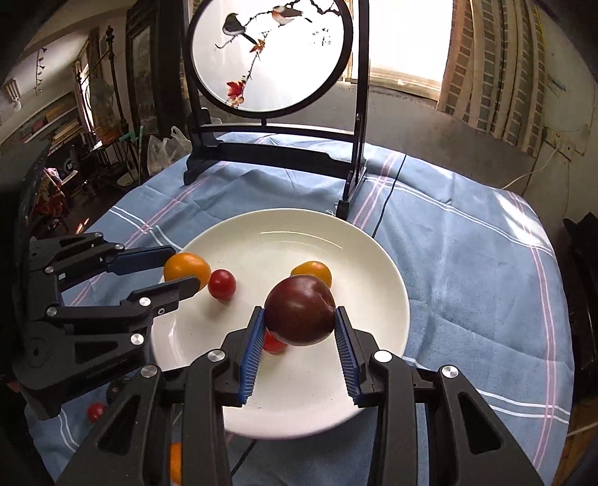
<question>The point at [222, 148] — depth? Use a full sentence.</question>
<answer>The point at [222, 148] has a depth from the camera of 429 mm.</answer>
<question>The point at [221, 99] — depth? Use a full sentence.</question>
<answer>The point at [221, 99] has a depth from the camera of 334 mm.</answer>
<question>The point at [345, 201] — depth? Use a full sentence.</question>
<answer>The point at [345, 201] has a depth from the camera of 327 mm.</answer>
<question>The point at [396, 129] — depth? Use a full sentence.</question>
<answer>The point at [396, 129] has a depth from the camera of 821 mm.</answer>
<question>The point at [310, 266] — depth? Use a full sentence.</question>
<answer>The point at [310, 266] has a depth from the camera of 220 mm.</answer>
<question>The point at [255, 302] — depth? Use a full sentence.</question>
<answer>The point at [255, 302] has a depth from the camera of 233 mm.</answer>
